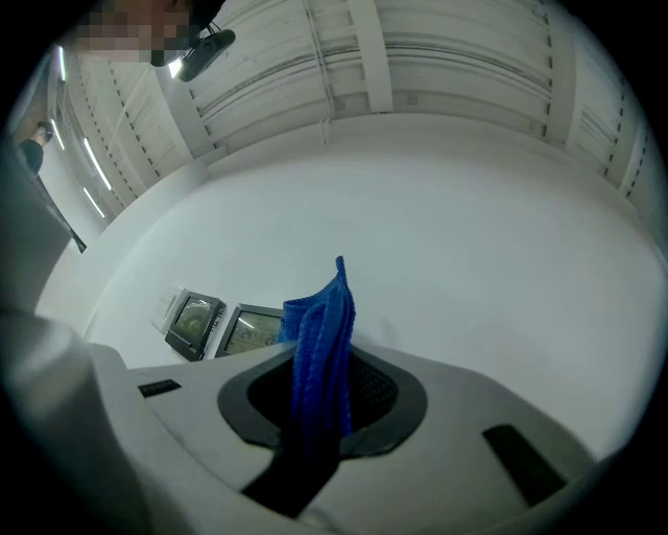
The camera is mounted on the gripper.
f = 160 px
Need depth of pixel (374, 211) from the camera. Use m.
about 0.24m
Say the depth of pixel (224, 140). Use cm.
about 121cm
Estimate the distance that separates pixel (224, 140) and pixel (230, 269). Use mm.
about 1914mm
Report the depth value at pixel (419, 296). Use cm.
about 14cm
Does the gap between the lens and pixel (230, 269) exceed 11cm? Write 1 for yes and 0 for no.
1
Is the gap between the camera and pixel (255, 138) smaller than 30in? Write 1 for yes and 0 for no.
0
